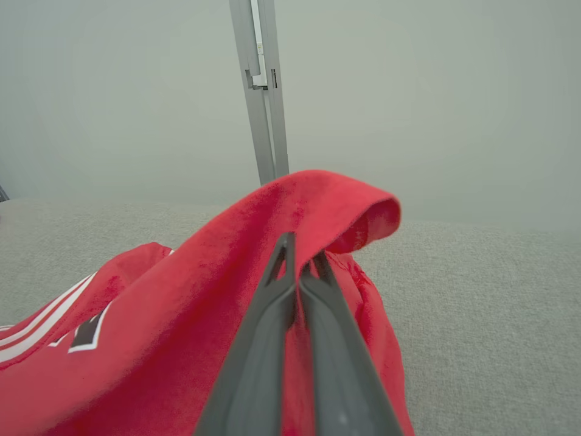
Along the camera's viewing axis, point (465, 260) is 0.306 m out.
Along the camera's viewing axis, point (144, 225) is 0.404 m out.
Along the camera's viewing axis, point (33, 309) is 0.287 m out.
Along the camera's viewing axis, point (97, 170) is 0.835 m out.
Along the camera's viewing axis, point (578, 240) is 0.325 m out.
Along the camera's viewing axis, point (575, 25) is 0.433 m out.
